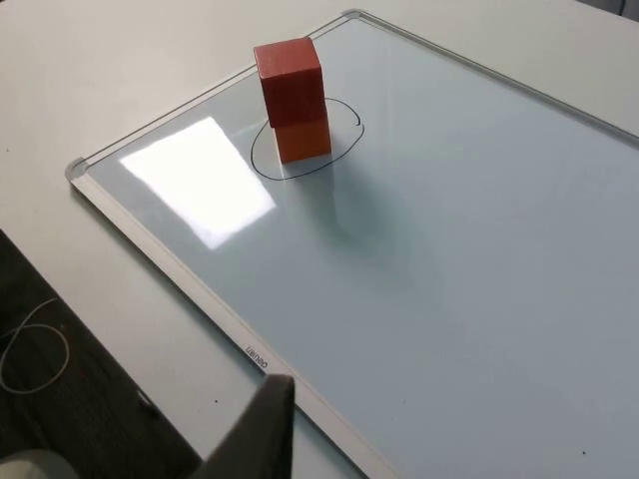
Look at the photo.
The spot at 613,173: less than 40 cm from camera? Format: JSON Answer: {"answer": false}
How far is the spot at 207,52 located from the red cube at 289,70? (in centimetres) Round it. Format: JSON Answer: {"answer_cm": 27}
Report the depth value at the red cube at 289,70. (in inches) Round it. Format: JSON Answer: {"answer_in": 19}
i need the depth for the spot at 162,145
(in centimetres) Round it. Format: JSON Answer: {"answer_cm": 60}
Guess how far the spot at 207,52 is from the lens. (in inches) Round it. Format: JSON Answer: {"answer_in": 28}
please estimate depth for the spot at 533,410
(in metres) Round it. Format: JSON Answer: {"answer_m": 0.39}
